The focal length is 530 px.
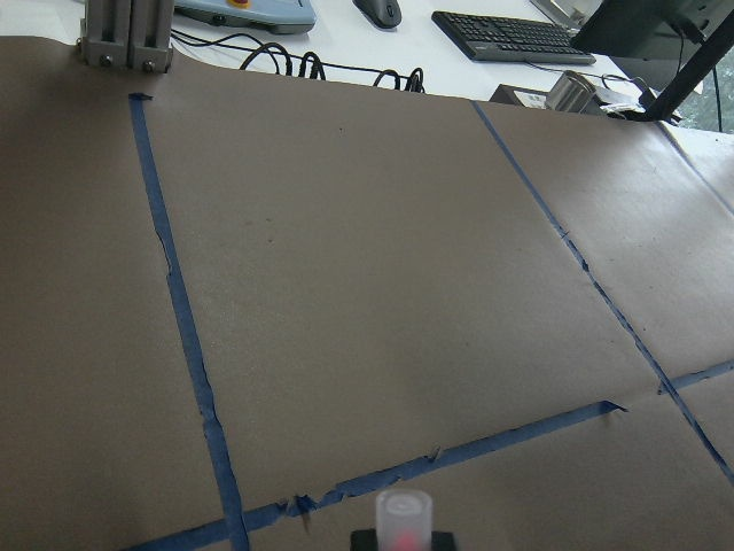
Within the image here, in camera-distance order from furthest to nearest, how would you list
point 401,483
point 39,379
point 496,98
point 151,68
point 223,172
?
point 496,98 > point 151,68 > point 223,172 > point 401,483 > point 39,379

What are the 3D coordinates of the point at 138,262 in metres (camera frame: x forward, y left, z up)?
(0.345, 0.148, 0.011)

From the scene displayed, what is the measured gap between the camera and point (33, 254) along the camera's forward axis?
1.051ft

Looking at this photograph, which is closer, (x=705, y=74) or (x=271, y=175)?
(x=271, y=175)

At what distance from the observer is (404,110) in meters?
0.59

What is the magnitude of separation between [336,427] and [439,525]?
0.08m

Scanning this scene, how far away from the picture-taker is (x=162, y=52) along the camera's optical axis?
0.44m

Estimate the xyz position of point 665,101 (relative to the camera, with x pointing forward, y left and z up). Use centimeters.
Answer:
(96.8, -54.3, 32.2)

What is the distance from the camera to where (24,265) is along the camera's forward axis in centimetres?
31.4

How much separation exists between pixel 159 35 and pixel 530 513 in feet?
1.49

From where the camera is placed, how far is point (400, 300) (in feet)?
1.36

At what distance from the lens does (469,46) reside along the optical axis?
1.00 meters

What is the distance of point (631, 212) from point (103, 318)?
1.961 feet

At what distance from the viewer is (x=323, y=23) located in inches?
34.05

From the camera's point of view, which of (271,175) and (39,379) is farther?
(271,175)

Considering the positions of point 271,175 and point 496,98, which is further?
point 496,98

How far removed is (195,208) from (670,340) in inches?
18.00

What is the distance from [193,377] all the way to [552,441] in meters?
0.26

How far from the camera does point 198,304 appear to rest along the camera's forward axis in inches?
13.53

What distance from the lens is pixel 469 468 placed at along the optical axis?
13.69 inches

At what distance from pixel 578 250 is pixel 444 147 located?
0.588ft

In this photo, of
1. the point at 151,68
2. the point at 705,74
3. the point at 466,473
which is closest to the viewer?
the point at 466,473

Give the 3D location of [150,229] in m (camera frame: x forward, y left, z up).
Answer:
(0.365, 0.148, 0.034)
